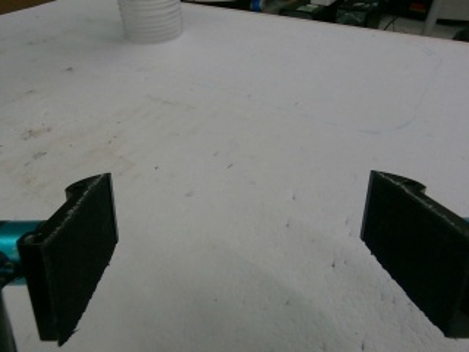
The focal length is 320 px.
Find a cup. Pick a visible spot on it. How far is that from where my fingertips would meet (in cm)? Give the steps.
Where the fingertips would meet: at (229, 194), depth ≈ 11.2 cm
Cup: at (151, 18), depth ≈ 34.3 cm
Ahead = object depth - fingertip depth = 34.3 - 11.2 = 23.1 cm
Right of the fingertips ≈ -6.6 cm
Down from the fingertips ≈ -17.6 cm
Distance = sqrt(ahead^2 + right^2 + down^2) = sqrt(23.1^2 + (-6.6)^2 + (-17.6)^2) = 29.8 cm
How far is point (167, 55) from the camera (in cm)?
33.3
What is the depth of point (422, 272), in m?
0.08
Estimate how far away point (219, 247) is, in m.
0.15
